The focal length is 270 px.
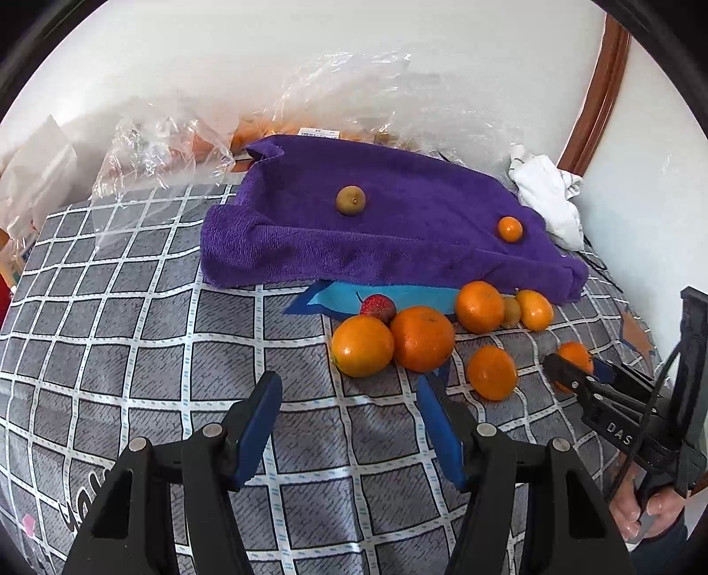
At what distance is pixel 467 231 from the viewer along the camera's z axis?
27.0 centimetres

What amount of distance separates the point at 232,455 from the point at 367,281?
148 mm

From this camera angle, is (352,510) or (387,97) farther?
(387,97)

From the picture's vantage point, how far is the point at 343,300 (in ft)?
0.598

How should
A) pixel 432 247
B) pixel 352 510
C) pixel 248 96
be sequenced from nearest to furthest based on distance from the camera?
1. pixel 352 510
2. pixel 432 247
3. pixel 248 96

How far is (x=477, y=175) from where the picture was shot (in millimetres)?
334

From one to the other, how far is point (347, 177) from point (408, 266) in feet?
0.535

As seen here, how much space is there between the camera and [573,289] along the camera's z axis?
0.775 feet

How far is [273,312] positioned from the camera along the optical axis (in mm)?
166

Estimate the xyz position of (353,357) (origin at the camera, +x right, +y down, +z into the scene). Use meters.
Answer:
(0.002, 0.025, 0.135)

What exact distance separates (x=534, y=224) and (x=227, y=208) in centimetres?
33.5

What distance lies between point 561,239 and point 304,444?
43.9 centimetres

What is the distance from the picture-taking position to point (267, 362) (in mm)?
144

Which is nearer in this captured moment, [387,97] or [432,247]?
[432,247]

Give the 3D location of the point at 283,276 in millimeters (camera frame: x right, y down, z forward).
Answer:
(-44, -20, 177)

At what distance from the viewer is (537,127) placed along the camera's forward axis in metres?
0.410

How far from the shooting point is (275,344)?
15.2cm

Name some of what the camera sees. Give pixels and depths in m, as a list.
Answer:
- strawberry [378,306]: 0.161 m
